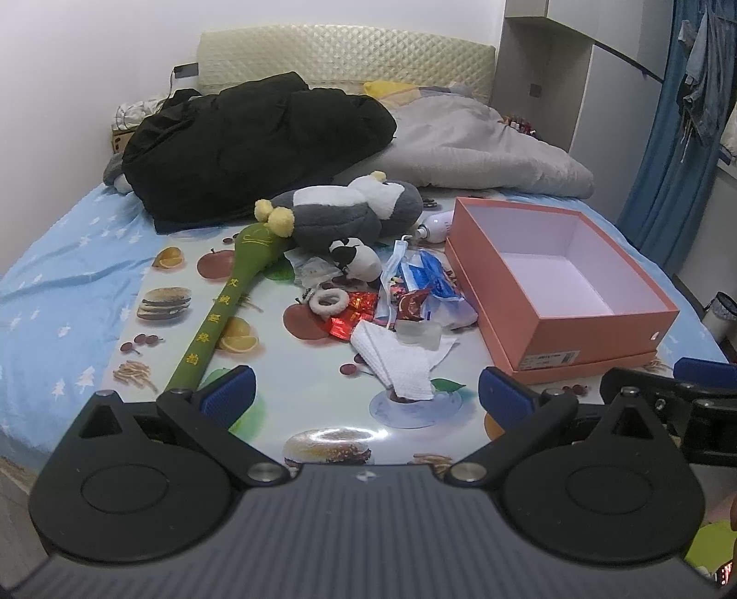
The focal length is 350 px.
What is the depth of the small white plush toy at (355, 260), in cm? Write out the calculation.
True span ≈ 5.5 cm
Edge pixels: (344, 272), (369, 246)
Span in pixels = √((369 − 344)² + (272 − 246)²) = 36 px
Distance = focal length × true span ÷ span in pixels = 350 × 5.5 ÷ 36 = 53.5 cm
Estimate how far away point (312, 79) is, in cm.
175.8
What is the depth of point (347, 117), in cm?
70.6
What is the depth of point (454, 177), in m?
0.869
